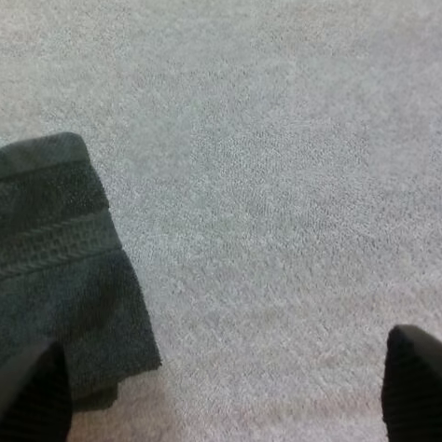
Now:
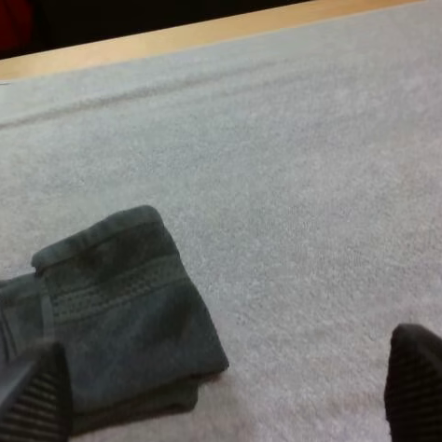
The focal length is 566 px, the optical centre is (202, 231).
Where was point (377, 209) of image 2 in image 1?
[354, 152]
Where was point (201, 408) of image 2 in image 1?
[120, 404]
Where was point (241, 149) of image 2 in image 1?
[196, 30]
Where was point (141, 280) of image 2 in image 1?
[54, 243]
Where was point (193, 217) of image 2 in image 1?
[125, 129]
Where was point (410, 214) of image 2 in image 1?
[391, 166]
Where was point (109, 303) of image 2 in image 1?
[7, 269]
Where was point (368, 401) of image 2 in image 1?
[314, 408]
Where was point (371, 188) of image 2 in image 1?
[352, 121]
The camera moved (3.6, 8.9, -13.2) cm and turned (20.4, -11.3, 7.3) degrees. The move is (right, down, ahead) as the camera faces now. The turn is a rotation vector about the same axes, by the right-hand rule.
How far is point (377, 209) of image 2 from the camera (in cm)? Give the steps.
Match in image 1: (354, 152)
Lens distortion: small
Corrected for the turn = (354, 152) rotated by (-20.4, 11.3, -7.3) degrees = (486, 330)
Disparity in y = 330 - 209 = 121 px
Pixels from centre = 330 - 231 = 99 px
Depth = (focal length * move down - pixels from centre * move ahead) / disparity = (566 * 8.9 - 99 * (-13.2)) / 121 = (5037.4 - (-1306.8)) / 121 = 6344.2 / 121 = 52.4 cm
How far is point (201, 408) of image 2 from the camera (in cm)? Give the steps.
Match in image 1: (120, 404)
Lens distortion: small
Corrected for the turn = (120, 404) rotated by (-20.4, 11.3, -7.3) degrees = (270, 666)
Disparity in y = 666 - 408 = 258 px
Pixels from centre = 666 - 231 = 435 px
Depth = (focal length * move down - pixels from centre * move ahead) / disparity = (566 * 8.9 - 435 * (-13.2)) / 258 = (5037.4 - (-5742)) / 258 = 10779.4 / 258 = 41.8 cm
